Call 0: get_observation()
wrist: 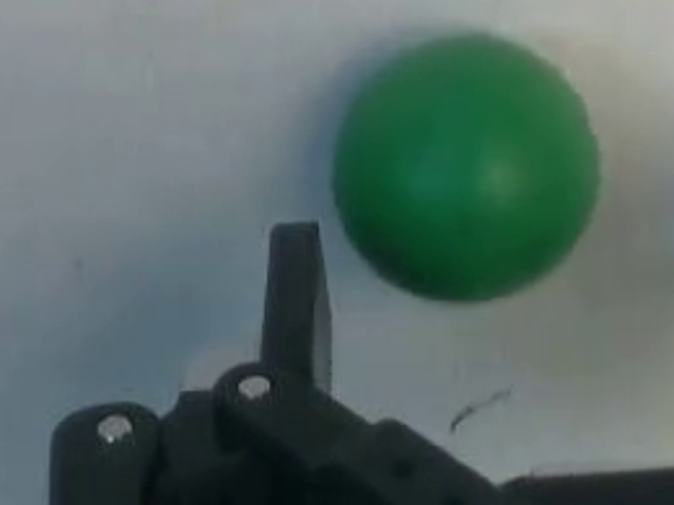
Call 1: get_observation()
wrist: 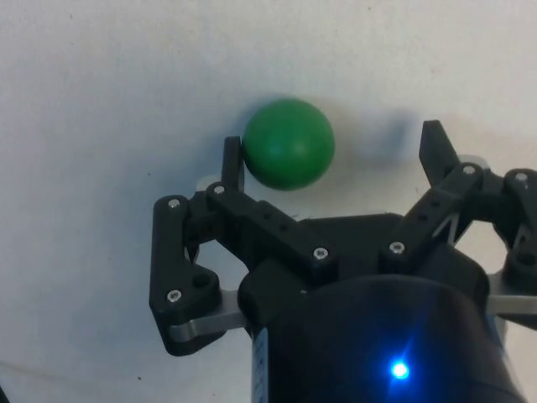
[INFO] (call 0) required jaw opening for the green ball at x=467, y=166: 4.3 centimetres
